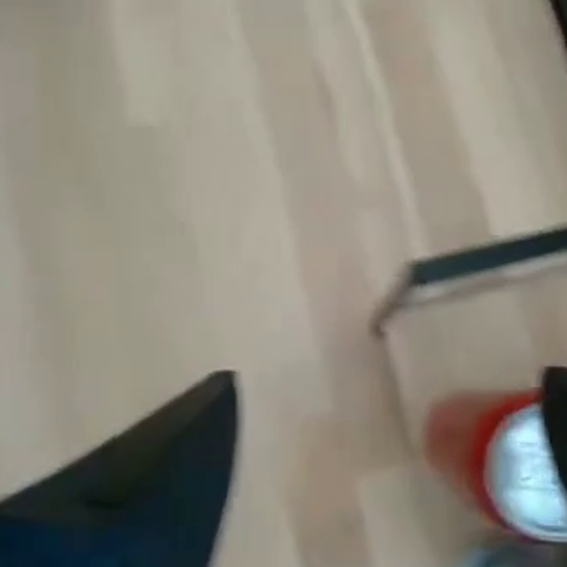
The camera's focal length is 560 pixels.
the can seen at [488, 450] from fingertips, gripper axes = Right by 5 centimeters, down by 8 centimeters, forward by 10 centimeters.
